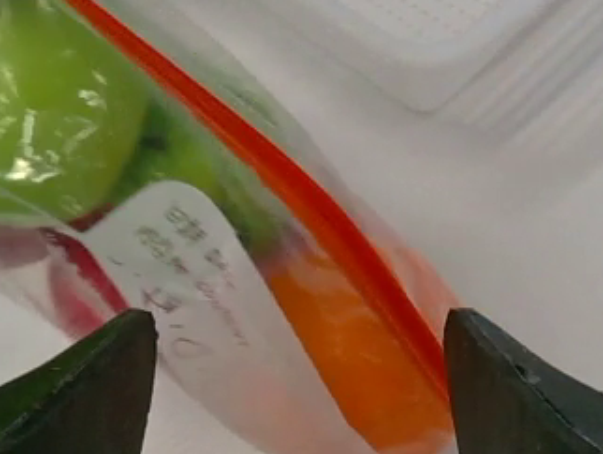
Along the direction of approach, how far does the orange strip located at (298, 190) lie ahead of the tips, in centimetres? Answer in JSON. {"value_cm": 3.7}
